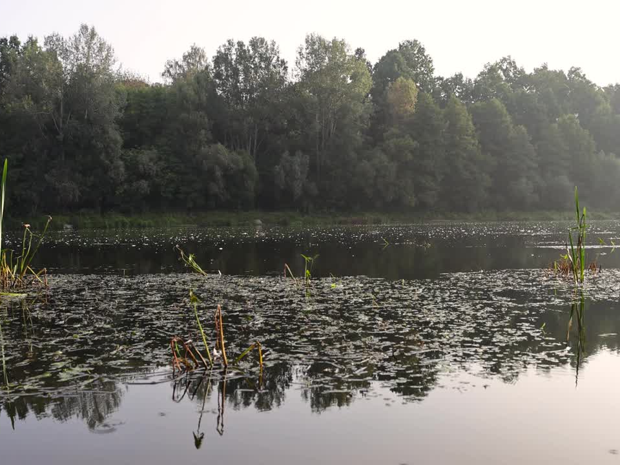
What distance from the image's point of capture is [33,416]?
632cm

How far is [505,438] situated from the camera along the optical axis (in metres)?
5.84

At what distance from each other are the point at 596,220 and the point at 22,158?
6202 centimetres

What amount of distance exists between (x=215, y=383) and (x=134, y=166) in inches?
2244

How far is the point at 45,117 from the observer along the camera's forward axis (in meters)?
59.3

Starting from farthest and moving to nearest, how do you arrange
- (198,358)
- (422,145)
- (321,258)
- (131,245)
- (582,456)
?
(422,145), (131,245), (321,258), (198,358), (582,456)

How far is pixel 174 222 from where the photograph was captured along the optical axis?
58.5 metres

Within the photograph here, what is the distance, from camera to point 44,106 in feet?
195

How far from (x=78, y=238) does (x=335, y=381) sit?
118 feet

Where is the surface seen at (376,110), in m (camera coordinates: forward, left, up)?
(77.42, -8.00, 14.75)

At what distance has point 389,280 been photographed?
1708 centimetres

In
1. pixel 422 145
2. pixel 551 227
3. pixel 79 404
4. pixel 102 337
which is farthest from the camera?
pixel 422 145

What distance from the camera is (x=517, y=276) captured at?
18068 millimetres

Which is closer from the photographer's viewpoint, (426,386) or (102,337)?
(426,386)

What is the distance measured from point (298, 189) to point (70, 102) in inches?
919

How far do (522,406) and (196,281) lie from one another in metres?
11.3

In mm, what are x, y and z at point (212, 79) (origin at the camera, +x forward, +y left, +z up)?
(69696, 10697, 16871)

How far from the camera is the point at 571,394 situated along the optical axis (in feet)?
23.3

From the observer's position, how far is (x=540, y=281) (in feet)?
54.4

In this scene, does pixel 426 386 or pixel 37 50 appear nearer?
pixel 426 386

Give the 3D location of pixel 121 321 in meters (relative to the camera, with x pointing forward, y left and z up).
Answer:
(11.07, 3.30, -1.57)

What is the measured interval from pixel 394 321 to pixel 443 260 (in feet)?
42.0

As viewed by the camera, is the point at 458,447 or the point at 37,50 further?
the point at 37,50
